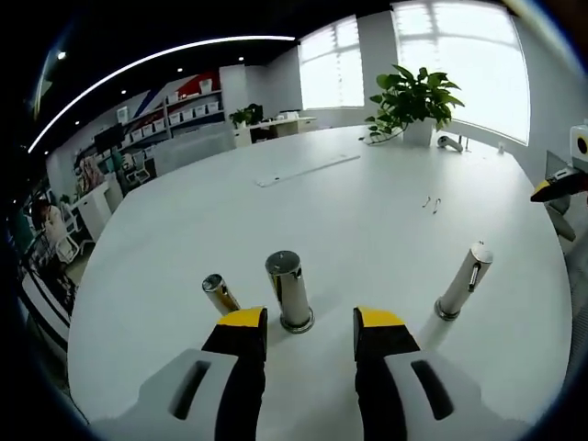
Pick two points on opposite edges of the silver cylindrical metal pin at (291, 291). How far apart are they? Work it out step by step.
True size ~ 1.6 cm
Endpoints: (277, 295), (304, 288)
Size in pixels = sqrt((304 - 277)**2 + (295 - 288)**2) = 28 px
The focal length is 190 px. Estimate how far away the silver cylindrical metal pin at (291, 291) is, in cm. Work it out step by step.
Depth = focal length * true size / size in pixels = 190 * 1.6 / 28 = 10.9 cm
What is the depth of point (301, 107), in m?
3.711
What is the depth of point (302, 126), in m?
2.914
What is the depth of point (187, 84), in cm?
328.5
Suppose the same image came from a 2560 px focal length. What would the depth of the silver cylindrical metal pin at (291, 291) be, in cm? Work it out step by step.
Depth = focal length * true size / size in pixels = 2560 * 1.6 / 28 = 146.3 cm
